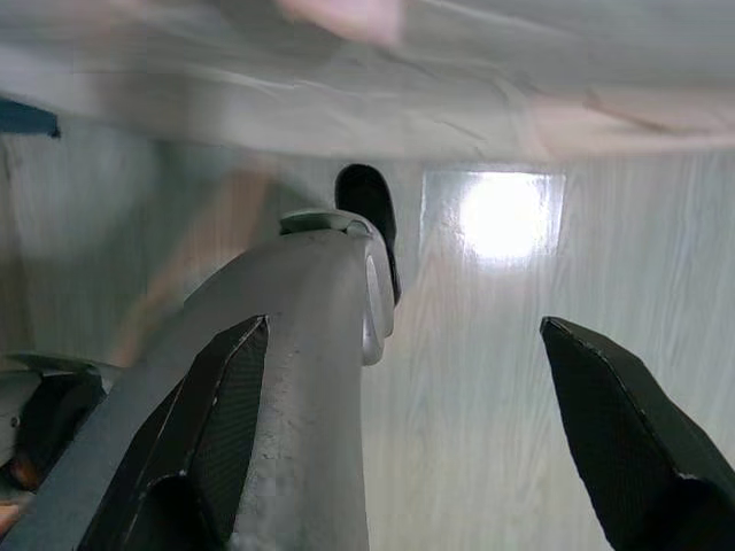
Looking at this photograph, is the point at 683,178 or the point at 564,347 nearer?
the point at 564,347

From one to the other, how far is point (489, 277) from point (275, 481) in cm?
54.4

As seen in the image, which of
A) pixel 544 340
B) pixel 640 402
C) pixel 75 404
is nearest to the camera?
pixel 640 402

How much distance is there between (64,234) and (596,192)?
0.693 metres

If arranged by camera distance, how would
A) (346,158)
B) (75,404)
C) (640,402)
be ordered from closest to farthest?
(640,402) → (75,404) → (346,158)

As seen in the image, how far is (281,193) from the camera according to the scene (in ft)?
1.929

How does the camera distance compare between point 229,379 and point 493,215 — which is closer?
point 229,379

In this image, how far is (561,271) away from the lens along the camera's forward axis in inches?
24.16

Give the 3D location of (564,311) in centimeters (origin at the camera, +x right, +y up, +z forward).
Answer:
(26.2, -5.5, 62.1)

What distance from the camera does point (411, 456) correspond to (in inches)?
26.33

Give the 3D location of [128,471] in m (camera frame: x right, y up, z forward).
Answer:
(-0.035, -0.029, 0.068)

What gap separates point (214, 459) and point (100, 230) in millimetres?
631

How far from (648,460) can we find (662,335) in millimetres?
655

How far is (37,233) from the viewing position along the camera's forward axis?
61.0 centimetres

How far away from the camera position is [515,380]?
0.644 meters

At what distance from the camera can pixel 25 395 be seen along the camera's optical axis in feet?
1.165

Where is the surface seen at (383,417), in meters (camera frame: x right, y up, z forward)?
(0.021, -0.209, 0.662)

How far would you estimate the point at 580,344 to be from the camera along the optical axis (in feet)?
0.309

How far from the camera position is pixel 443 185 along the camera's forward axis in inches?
23.21

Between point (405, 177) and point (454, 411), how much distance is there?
0.331 meters

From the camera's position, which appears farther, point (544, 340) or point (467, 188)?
point (467, 188)

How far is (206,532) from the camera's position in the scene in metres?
0.075

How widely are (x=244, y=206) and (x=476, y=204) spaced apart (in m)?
0.296
